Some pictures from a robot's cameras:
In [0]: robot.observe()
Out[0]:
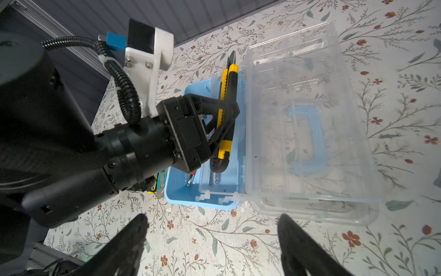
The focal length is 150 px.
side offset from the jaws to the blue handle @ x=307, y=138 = 0.186 metres right.
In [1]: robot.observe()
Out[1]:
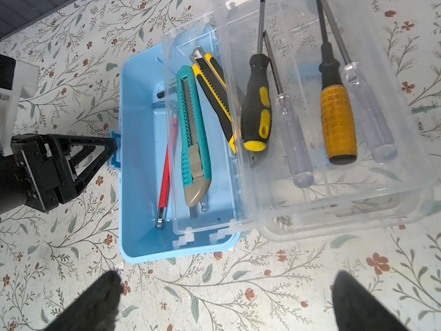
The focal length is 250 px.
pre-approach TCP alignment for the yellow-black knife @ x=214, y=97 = 0.010 metres left; 0.008 metres up.
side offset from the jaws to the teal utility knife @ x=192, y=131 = 0.036 metres left.
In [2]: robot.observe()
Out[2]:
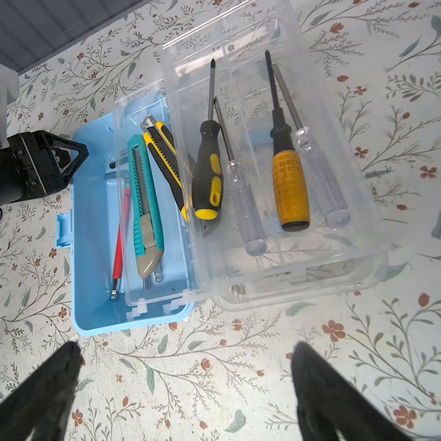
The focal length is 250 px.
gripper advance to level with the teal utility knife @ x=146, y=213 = 0.177 metres.
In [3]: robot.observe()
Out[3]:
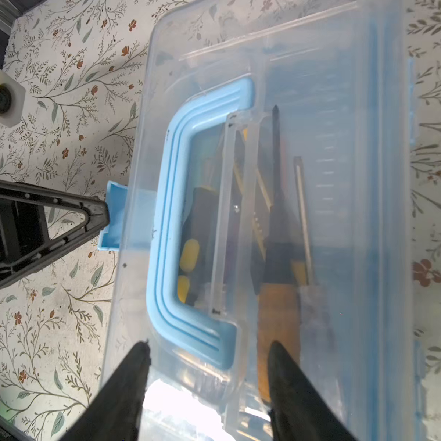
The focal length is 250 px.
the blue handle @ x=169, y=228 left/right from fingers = 0.020 metres left.
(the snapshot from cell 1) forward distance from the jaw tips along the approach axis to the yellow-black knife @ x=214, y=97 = 0.204 metres.
